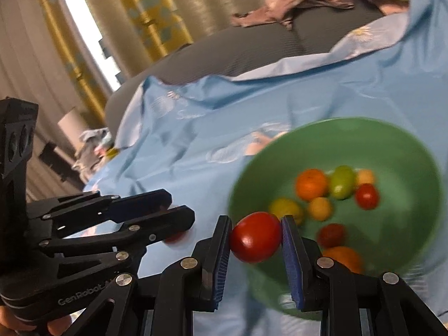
Q1. Would swinging the camera right bring the green bowl at column 391, row 235 closer to the middle of the image?
A1. Yes.

Q2. Imagine arms parked at each side of the frame. Which arm, right or left, would need to stretch less to reach the green bowl at column 391, row 235?
A2. Right.

